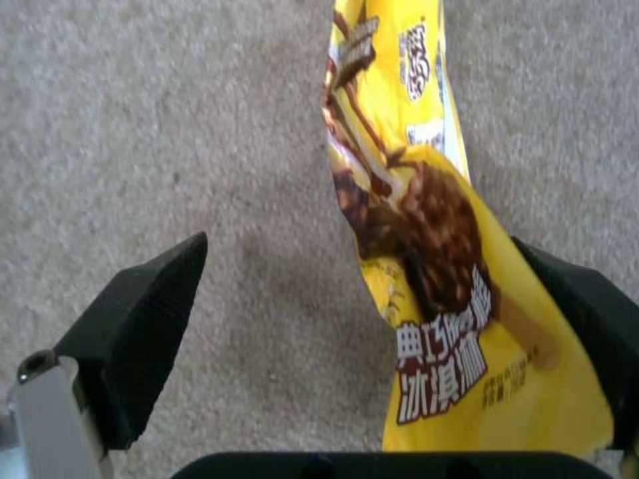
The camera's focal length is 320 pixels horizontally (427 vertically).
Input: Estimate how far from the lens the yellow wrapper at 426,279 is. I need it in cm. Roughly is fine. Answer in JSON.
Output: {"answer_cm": 12}
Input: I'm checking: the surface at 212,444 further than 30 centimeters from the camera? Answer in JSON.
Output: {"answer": false}
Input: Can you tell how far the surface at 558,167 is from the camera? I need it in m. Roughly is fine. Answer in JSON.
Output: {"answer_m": 0.16}
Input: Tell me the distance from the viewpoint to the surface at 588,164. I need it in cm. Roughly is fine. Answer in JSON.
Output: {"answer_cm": 16}
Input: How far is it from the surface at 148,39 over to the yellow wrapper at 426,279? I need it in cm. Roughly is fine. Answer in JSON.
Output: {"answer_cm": 16}
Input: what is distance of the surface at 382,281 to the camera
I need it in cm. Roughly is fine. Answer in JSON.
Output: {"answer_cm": 14}
